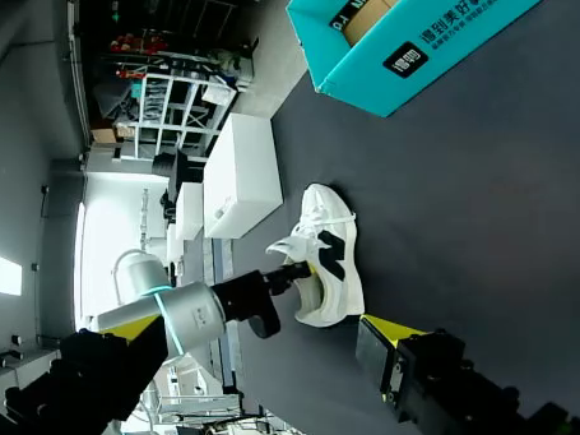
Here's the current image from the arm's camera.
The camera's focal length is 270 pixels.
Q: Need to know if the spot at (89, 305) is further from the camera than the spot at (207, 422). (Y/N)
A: Y
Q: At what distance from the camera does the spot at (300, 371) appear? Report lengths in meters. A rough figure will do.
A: Roughly 0.6 metres
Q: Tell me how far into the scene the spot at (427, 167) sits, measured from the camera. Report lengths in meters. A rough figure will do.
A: Roughly 0.4 metres
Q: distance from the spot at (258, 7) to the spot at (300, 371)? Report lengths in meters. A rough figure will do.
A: Roughly 4.5 metres
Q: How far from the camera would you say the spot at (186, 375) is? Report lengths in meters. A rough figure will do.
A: Roughly 3.6 metres
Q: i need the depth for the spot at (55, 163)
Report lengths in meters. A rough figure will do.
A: Roughly 3.7 metres
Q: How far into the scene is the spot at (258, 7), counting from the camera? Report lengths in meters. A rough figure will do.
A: Roughly 3.2 metres
